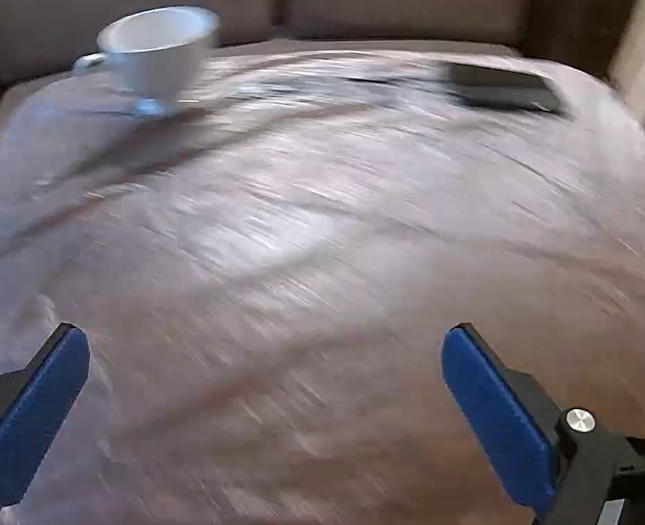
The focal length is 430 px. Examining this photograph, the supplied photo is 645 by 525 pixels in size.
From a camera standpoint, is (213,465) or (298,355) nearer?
(213,465)

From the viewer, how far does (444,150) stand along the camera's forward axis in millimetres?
311

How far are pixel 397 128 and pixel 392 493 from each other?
0.253 metres

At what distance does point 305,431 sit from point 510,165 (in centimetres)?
24.7

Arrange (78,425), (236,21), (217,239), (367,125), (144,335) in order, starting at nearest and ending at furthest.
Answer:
1. (78,425)
2. (144,335)
3. (217,239)
4. (367,125)
5. (236,21)

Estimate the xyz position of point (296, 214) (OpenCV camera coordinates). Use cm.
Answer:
(-1.6, -2.9, 26.1)

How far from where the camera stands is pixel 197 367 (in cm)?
20.1

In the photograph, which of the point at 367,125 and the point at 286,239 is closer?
the point at 286,239

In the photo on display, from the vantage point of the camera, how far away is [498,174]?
302mm

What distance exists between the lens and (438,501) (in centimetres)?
17.5

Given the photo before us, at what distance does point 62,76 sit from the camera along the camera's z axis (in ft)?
3.275

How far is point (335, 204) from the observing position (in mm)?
268

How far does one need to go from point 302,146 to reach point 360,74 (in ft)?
0.383

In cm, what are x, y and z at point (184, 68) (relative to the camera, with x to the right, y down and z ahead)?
(-9.6, -13.7, 27.1)

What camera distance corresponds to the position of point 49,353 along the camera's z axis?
0.086 m

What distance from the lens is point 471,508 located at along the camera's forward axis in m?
0.174

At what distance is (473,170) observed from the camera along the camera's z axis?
30.0cm

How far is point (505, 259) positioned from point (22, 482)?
0.266 m

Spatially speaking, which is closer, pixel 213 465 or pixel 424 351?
pixel 213 465

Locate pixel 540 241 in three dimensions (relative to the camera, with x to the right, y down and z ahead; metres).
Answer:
(0.150, -0.011, 0.268)

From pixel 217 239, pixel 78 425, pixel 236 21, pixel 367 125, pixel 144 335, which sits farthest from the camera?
pixel 236 21

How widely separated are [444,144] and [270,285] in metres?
0.179

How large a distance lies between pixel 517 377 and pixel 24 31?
137.2 centimetres
